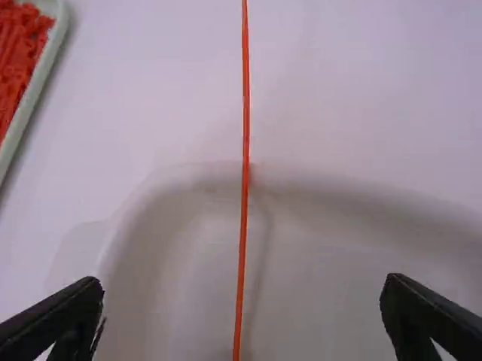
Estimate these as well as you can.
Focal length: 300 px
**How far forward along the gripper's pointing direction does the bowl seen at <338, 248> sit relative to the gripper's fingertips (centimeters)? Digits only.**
5.4

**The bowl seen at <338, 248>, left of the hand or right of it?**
right

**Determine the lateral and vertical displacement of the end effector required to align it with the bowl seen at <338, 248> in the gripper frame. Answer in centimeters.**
4.9 right, then 2.5 down

